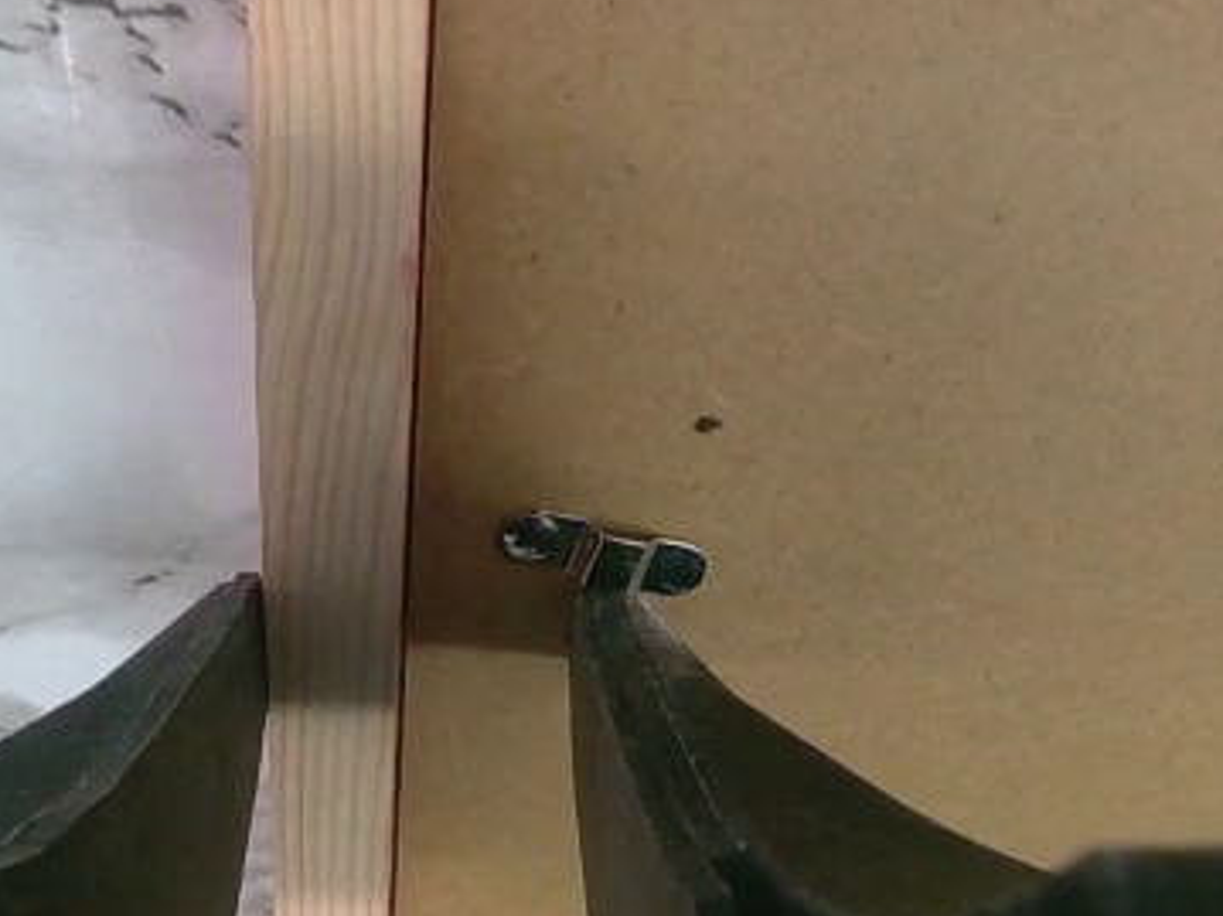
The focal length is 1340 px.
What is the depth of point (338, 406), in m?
0.131
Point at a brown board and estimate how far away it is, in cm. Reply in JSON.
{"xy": [996, 212], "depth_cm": 13.4}
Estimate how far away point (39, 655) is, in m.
0.170
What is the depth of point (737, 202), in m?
0.134
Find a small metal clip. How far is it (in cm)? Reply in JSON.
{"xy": [625, 563], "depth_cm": 15.5}
